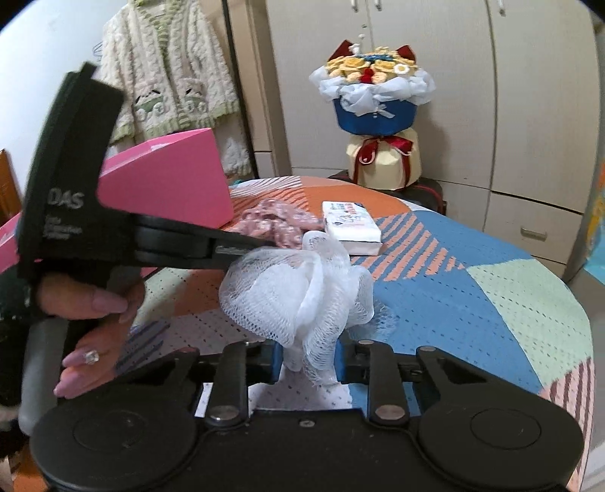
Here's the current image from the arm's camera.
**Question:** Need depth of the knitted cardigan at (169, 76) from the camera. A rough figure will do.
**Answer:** ~798mm.

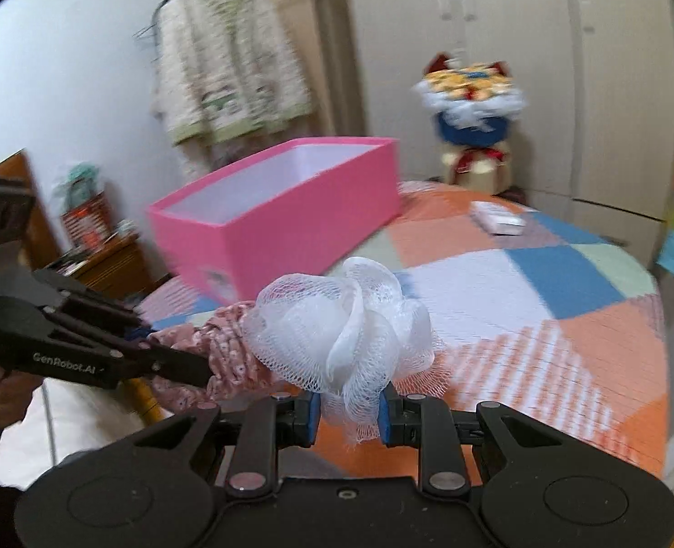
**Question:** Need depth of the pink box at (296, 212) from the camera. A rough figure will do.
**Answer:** ~326mm.

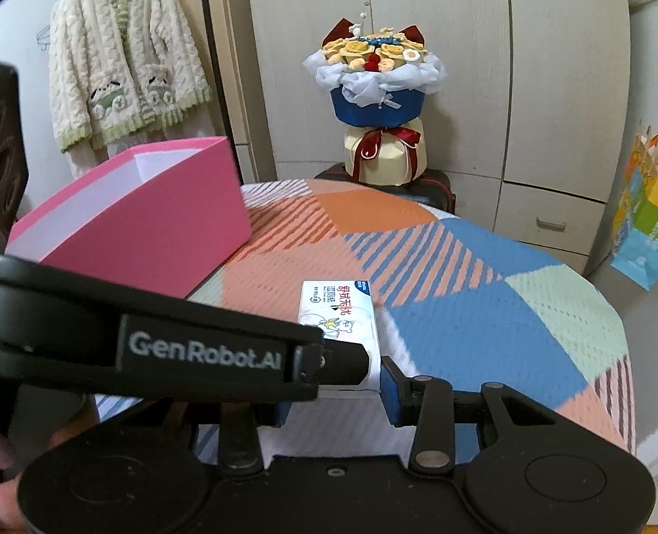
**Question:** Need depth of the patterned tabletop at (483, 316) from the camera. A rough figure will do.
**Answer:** ~227mm.

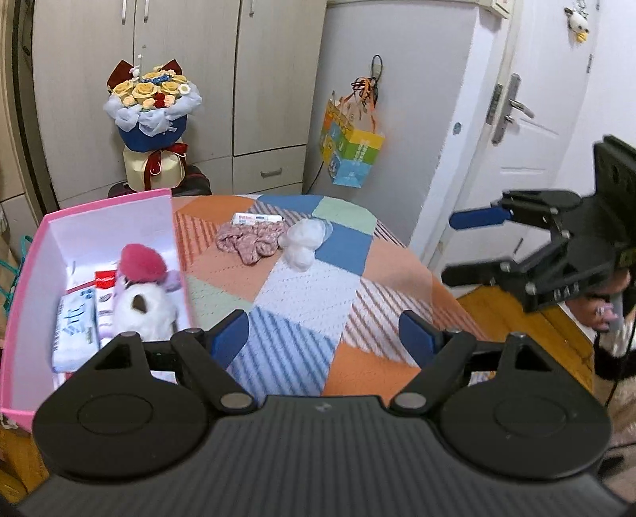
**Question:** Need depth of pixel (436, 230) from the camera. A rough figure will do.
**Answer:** ~909mm.

